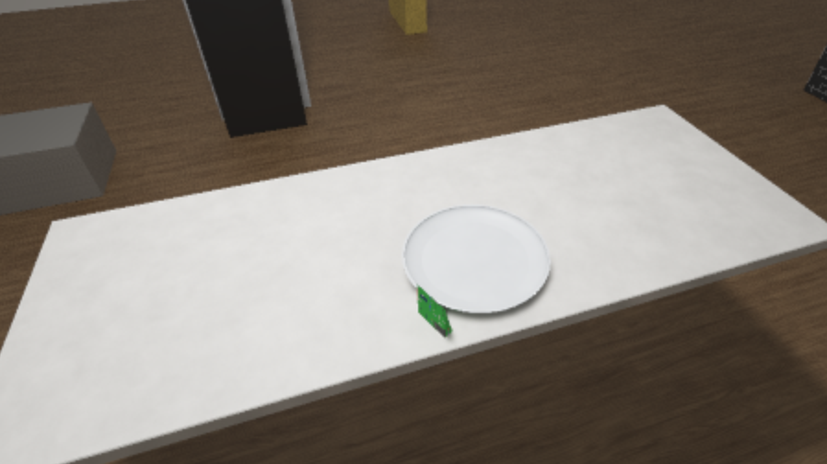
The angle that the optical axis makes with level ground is 44°.
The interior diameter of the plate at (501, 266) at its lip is 0.251m.
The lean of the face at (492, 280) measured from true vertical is 90°.
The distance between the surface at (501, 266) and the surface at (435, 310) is 0.182m.
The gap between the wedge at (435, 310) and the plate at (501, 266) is 0.010m.
